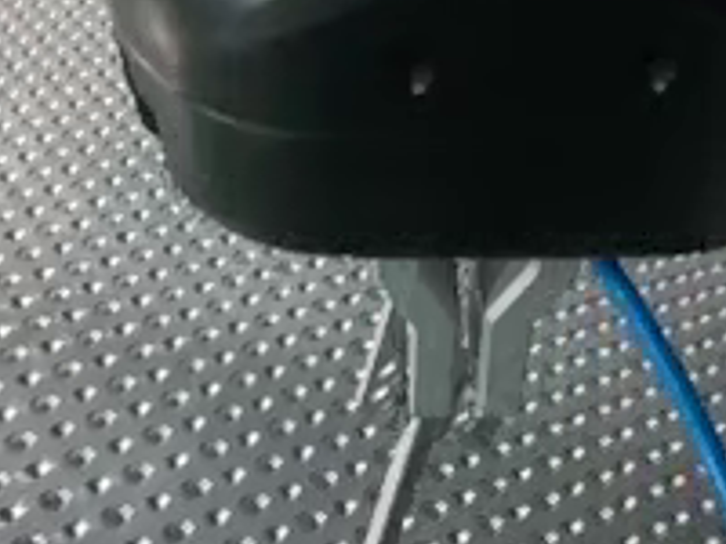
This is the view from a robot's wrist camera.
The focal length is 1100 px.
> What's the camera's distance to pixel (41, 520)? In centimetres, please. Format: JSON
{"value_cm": 33.9}
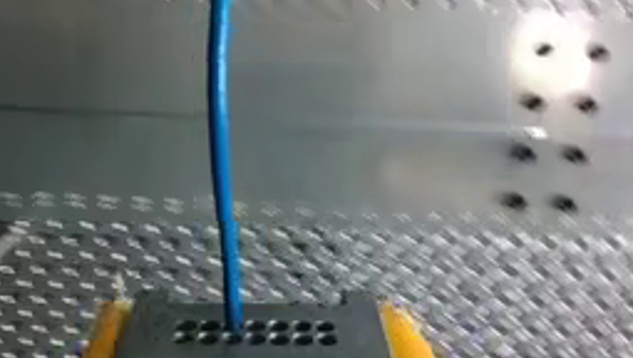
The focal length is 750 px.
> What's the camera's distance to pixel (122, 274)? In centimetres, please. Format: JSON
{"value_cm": 45.7}
